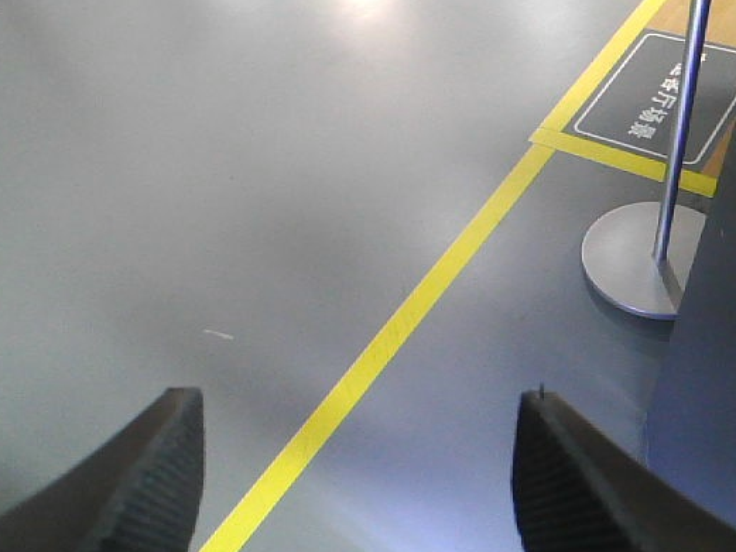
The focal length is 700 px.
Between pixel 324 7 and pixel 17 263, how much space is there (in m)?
1.178

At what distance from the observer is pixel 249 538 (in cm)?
113.9

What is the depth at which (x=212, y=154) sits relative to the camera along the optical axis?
1809 mm

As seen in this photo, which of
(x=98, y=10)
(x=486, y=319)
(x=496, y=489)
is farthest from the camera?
(x=98, y=10)

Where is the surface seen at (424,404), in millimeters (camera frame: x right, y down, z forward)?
(98, 226, 1230)

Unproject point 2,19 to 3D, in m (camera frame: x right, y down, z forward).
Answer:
(-1.353, -0.953, 2.591)

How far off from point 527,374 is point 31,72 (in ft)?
6.291

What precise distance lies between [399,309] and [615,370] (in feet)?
1.340

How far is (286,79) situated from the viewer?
196.2 cm

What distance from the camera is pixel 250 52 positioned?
209.4 centimetres

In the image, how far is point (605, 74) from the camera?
5.590ft

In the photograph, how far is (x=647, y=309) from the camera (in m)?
1.234

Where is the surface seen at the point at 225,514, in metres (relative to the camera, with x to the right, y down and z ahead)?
(-0.237, 0.396, 1.170)

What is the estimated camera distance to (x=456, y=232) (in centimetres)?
147.2

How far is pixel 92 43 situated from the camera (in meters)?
2.325

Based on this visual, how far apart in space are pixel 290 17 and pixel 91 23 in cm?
76.1

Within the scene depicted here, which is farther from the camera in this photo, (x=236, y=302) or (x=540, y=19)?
(x=540, y=19)

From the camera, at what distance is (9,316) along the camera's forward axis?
1566mm

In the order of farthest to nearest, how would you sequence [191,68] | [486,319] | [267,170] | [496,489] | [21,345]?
[191,68] > [267,170] > [21,345] > [486,319] > [496,489]

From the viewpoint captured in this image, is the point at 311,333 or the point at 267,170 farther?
the point at 267,170

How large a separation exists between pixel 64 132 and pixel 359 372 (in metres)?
1.261

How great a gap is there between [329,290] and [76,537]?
1.363 meters

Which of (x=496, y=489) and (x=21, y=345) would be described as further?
(x=21, y=345)
